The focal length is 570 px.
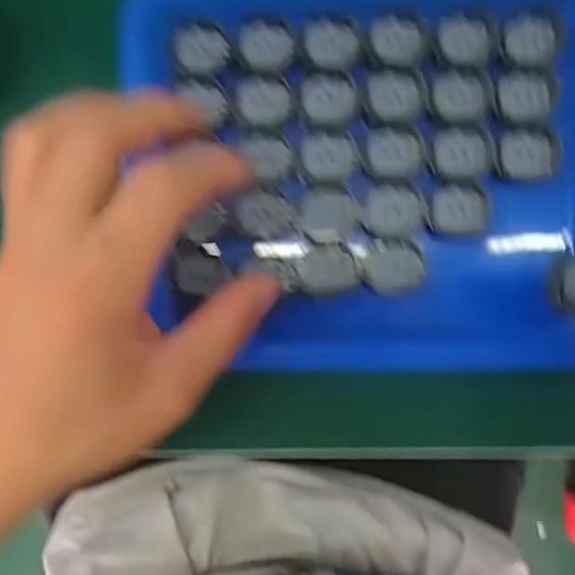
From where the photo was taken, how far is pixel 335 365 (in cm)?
27.9

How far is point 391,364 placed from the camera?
0.277m

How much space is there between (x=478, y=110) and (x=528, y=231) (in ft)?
0.195

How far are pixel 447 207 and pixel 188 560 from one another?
26.6 cm

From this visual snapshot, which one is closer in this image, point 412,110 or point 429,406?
point 412,110

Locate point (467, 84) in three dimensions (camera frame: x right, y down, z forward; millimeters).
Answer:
(82, -93, 264)

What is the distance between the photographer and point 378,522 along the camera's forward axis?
38.2 cm

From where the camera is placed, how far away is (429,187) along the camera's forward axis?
10.41 inches

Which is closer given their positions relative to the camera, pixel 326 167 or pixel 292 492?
pixel 326 167

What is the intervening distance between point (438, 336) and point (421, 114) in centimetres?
10.3

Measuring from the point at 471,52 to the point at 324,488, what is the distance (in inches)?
11.07

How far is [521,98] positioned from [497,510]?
1.121 ft

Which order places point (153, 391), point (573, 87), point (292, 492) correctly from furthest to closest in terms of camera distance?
point (292, 492) → point (573, 87) → point (153, 391)

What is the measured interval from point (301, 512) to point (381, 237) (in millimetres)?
208

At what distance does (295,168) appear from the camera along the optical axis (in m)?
0.263

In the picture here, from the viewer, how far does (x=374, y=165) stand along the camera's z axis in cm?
26.4

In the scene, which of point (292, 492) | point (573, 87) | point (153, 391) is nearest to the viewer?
point (153, 391)

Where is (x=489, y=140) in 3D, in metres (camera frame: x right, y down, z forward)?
(0.092, -0.067, 0.264)

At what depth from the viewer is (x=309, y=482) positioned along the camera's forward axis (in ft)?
1.289

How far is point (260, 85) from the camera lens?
0.267 meters

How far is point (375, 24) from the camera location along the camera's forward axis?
10.33 inches

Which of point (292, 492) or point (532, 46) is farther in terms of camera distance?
point (292, 492)

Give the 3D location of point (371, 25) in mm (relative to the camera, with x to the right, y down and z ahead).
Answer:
(38, -119, 262)
